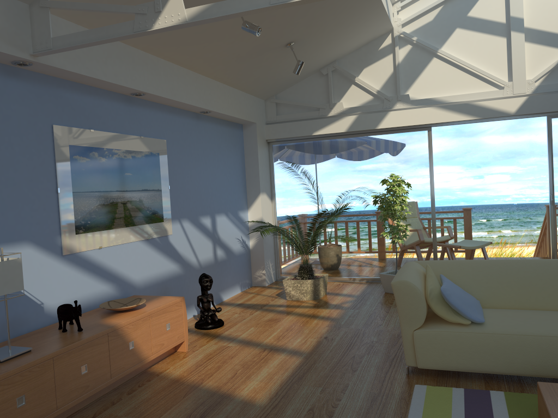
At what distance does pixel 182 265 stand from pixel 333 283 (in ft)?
7.60

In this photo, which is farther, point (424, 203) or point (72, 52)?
point (424, 203)

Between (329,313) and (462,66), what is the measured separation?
135 inches

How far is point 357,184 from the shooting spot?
21.1 feet

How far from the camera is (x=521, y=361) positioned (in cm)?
293

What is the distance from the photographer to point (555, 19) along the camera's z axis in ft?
18.1

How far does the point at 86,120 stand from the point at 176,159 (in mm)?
1285

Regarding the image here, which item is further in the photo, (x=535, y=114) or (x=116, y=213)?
(x=535, y=114)

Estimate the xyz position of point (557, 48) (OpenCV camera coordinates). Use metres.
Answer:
(3.19, -1.84, 5.52)

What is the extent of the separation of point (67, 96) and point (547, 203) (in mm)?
11136

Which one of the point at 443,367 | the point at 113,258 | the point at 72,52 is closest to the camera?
the point at 443,367

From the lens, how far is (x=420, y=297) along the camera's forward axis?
10.4 feet

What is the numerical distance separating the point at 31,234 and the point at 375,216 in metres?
4.30

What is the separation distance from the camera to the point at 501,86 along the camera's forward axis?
5.75 metres

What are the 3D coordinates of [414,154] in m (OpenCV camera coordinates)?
(1.73, -0.70, 6.16)

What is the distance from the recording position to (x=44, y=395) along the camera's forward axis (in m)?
2.64

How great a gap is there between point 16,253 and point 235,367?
1711mm

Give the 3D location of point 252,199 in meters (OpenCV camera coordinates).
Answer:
(-0.36, -0.13, 6.52)

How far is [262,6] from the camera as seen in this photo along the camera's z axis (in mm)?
2511

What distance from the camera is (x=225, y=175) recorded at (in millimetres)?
5977

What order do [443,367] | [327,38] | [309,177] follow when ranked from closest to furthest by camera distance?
[443,367] < [327,38] < [309,177]

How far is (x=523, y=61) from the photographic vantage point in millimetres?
5597

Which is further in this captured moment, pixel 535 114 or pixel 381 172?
pixel 381 172
